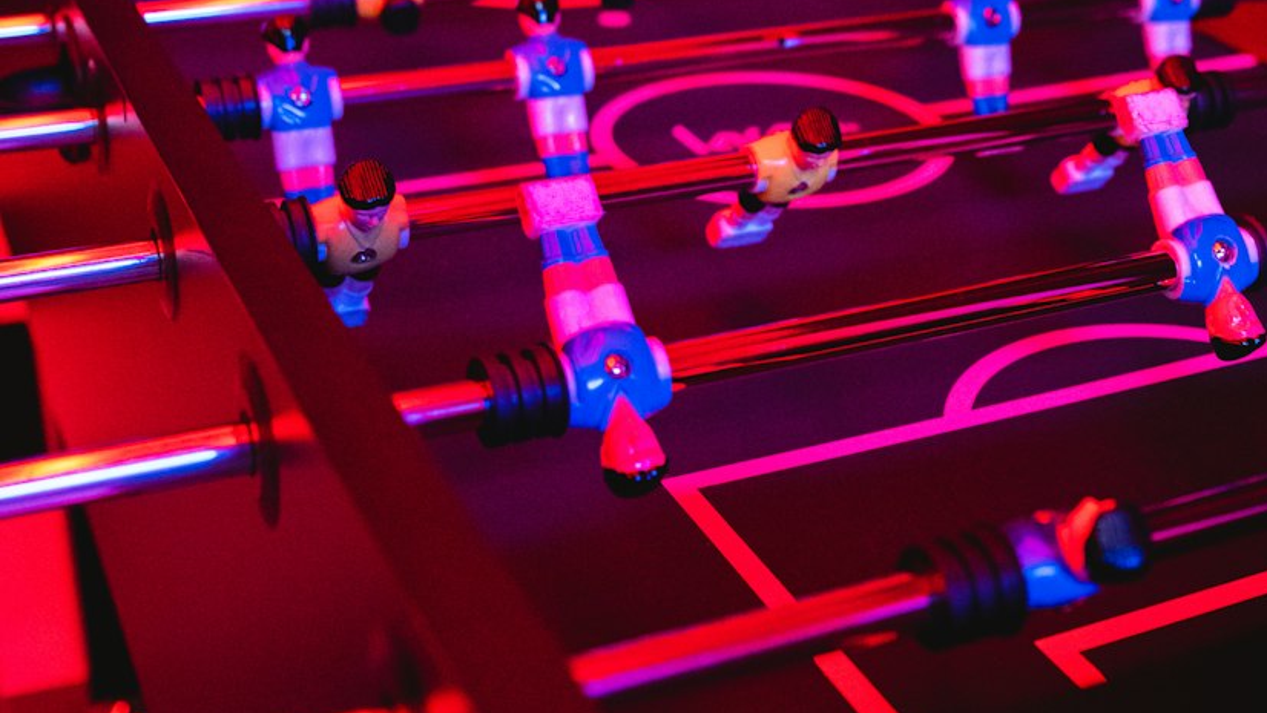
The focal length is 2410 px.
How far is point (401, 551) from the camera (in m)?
0.64
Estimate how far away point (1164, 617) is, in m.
0.80
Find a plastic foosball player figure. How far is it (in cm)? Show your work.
Position in the image: (597, 331)
Opposite edges: (548, 177), (645, 489)
Size in the image = sqrt((645 - 548)^2 + (489 - 177)^2) = 327 px
True size: about 11.3 cm
Distance = focal length * true size / size in the image = 2410 * 11.3 / 327 = 83.3 cm
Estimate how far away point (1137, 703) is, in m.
0.76
